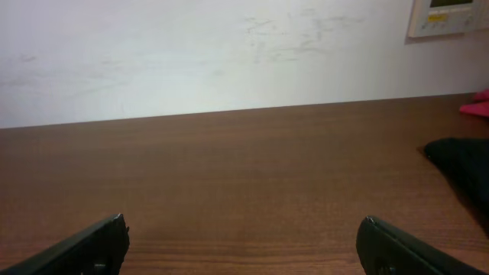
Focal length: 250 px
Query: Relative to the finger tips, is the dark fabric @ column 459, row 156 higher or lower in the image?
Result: higher
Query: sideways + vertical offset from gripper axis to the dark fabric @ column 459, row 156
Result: right 30.9 cm and down 10.0 cm
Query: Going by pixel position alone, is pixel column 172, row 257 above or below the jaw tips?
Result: below
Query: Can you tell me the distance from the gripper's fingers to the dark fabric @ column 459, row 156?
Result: 40.3 cm
